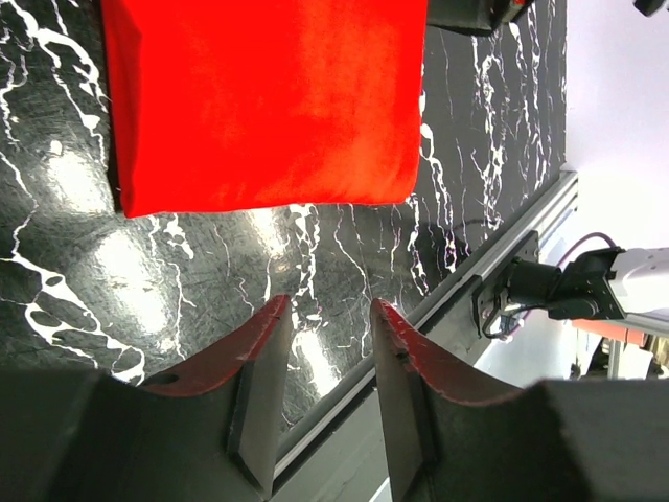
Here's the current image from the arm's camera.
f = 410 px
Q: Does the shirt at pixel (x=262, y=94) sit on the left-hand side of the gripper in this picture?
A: yes
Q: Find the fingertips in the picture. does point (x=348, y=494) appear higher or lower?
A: lower
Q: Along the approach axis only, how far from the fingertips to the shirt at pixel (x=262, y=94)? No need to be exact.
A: about 148 mm
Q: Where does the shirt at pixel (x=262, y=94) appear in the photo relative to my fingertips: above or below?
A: above
